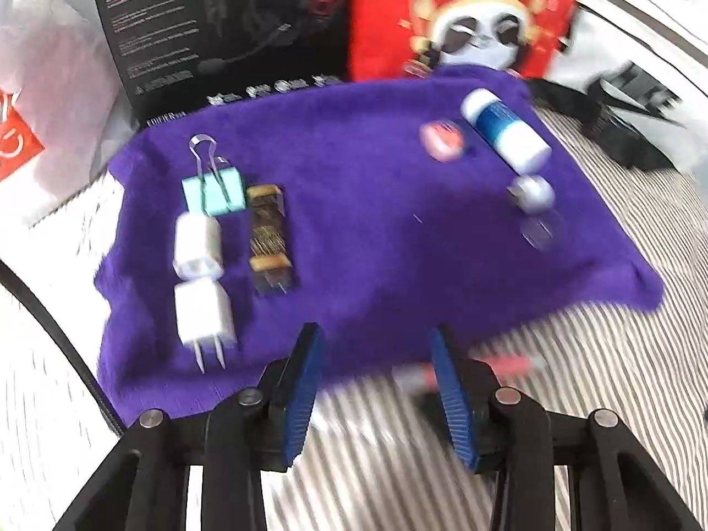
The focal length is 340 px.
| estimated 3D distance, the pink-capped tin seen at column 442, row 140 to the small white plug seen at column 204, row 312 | 0.20 m |
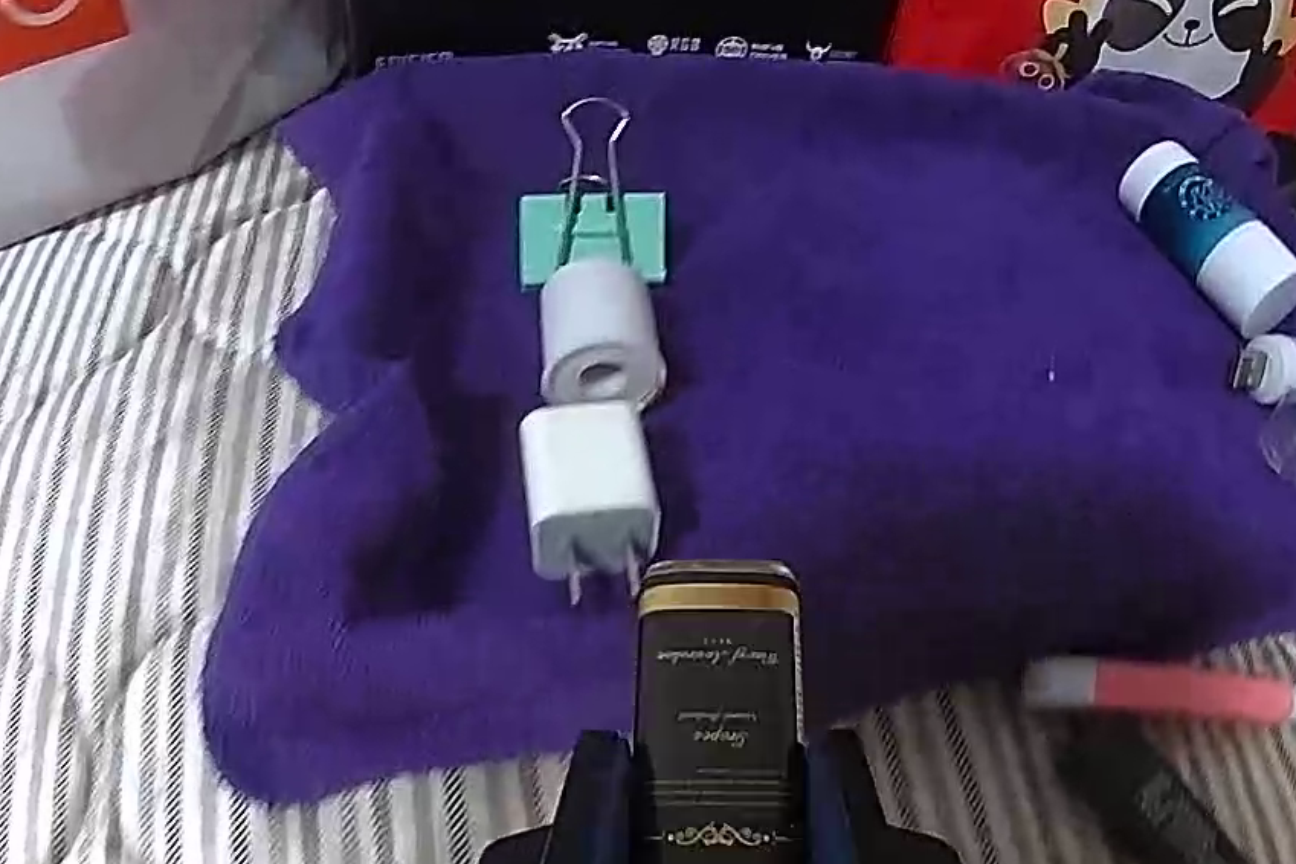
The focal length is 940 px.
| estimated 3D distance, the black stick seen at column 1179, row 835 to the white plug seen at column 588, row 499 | 0.15 m |
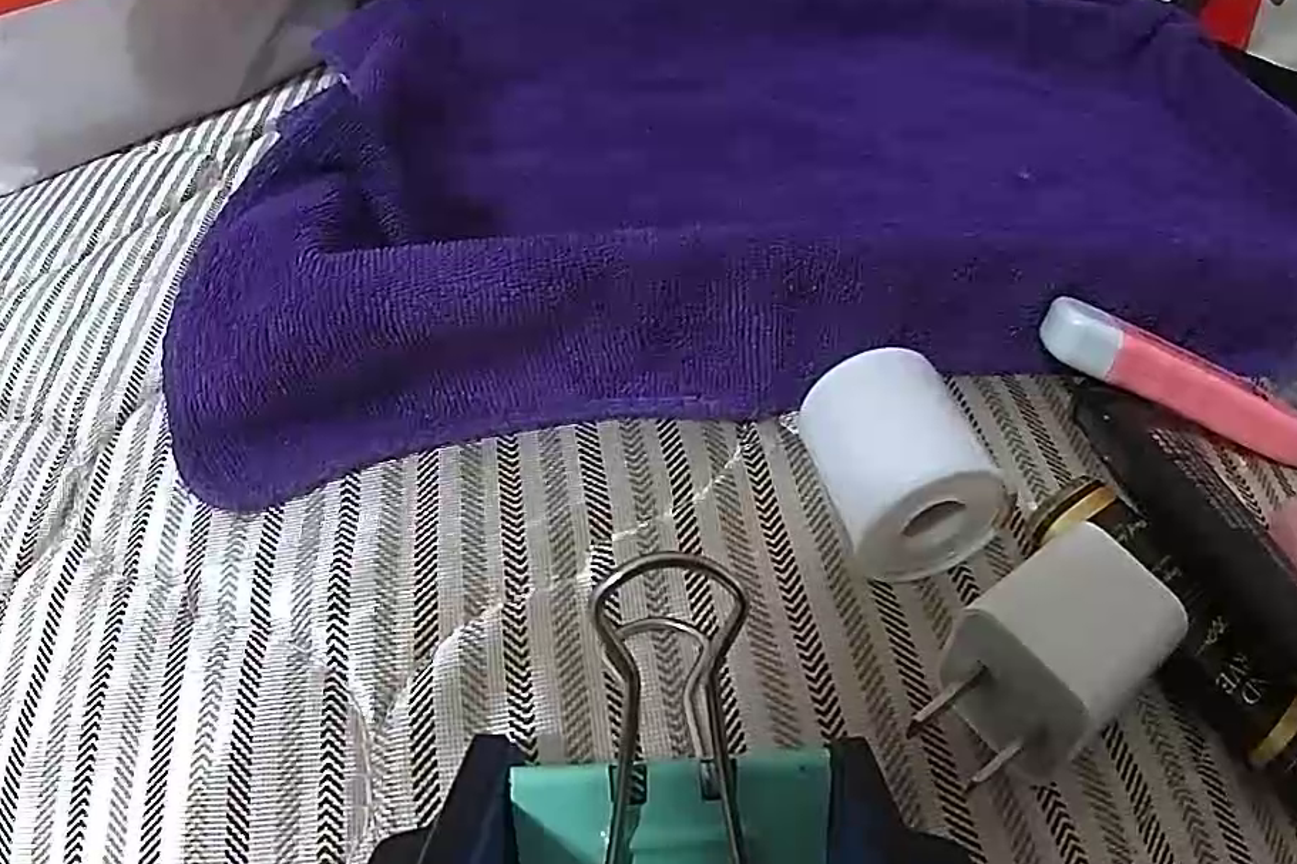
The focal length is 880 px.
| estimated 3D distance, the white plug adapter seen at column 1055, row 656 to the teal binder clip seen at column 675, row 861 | 0.06 m |
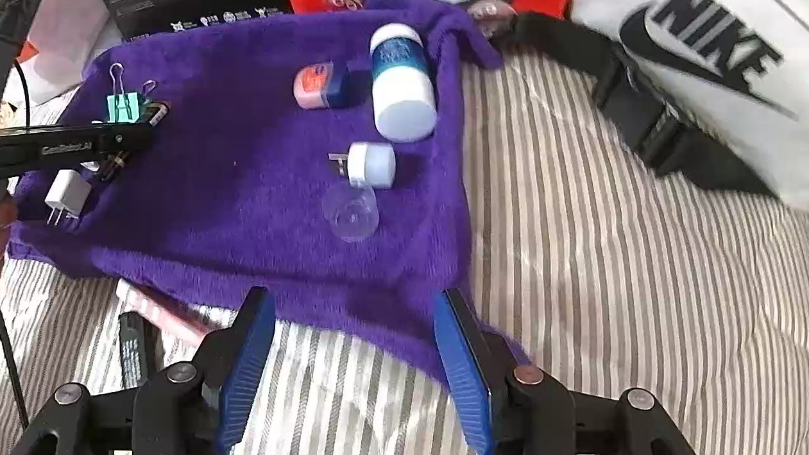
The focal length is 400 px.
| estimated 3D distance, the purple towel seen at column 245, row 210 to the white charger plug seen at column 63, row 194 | 0.15 m |
